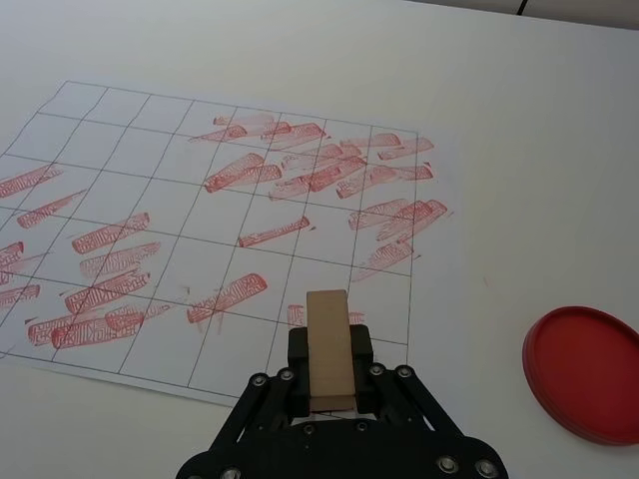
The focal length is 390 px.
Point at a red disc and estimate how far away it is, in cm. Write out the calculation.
Position in the image: (580, 351)
Edges: (581, 306), (581, 436)
Size in pixels = 436 - 306 = 130 px
Real size ~ 6.4 cm
Depth = focal length * real size / size in pixels = 390 * 6.4 / 130 = 19.2 cm
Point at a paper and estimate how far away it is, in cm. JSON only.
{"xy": [172, 229], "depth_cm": 22.9}
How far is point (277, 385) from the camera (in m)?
0.143
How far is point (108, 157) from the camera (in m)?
0.255
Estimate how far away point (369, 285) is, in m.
0.216
